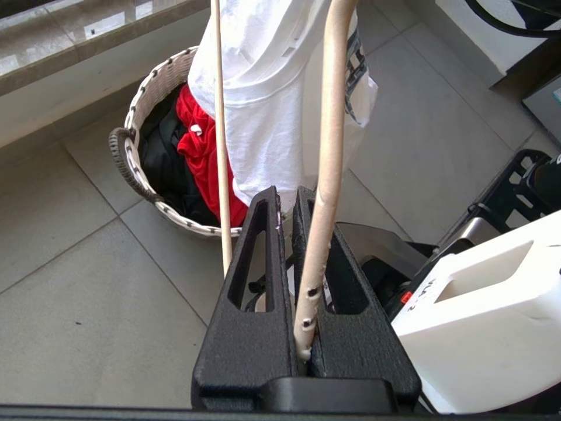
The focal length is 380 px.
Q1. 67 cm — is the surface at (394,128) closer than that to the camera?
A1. no

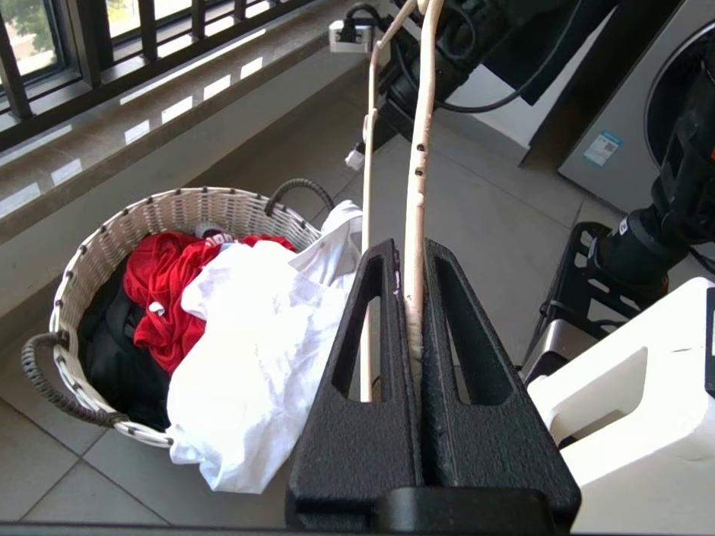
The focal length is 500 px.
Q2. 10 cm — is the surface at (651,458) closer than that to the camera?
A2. no

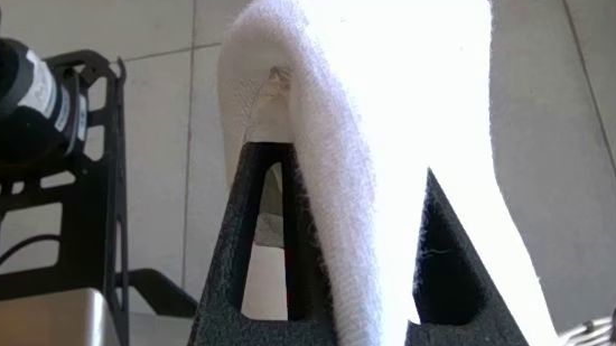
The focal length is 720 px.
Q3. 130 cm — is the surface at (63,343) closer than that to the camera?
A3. yes

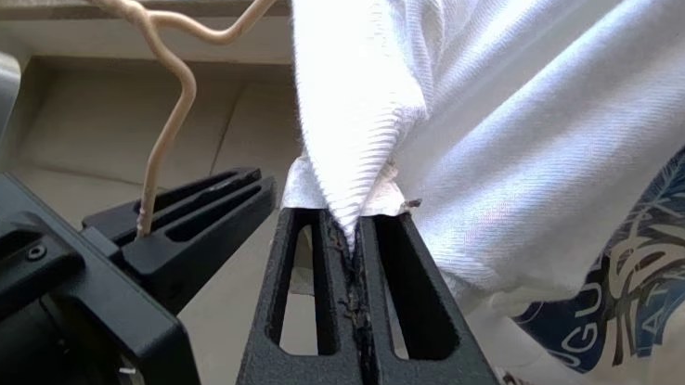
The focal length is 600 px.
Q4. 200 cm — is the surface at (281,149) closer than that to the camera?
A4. yes

